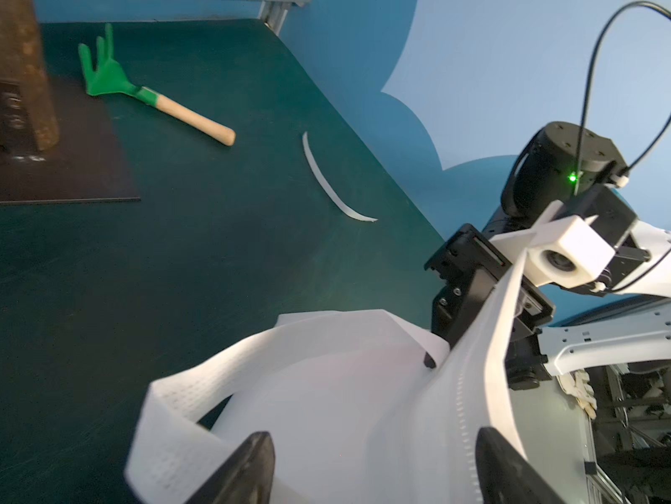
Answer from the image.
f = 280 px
Pointing the fingers straight at the dark base plate near <67, 175> calls for a shift of 29cm to the left and 4cm up.
The off-center distance of the white strip near <339, 201> from the gripper centerline is 7cm to the left.
Along the tool axis, the white strip near <339, 201> sits beyond the tool tip by 42cm.
